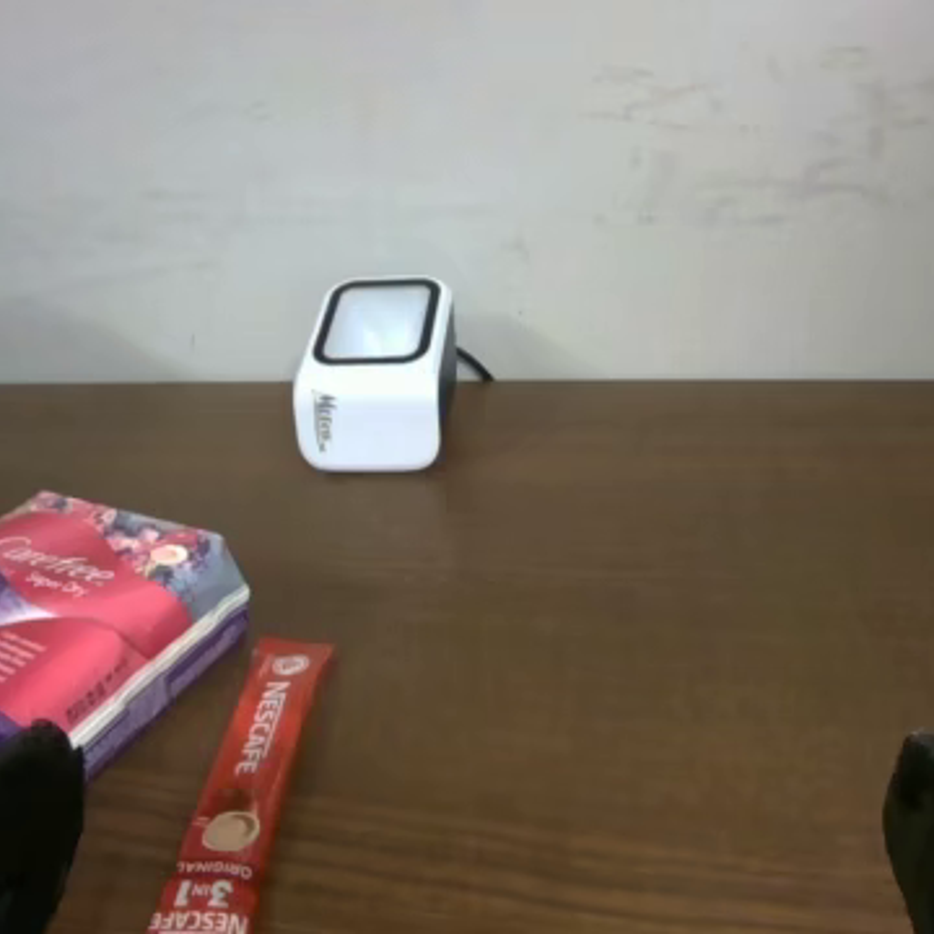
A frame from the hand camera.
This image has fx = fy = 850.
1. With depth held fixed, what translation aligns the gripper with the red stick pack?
Slide 88 mm left and 161 mm down.
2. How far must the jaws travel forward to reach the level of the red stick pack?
160 mm along the approach axis.
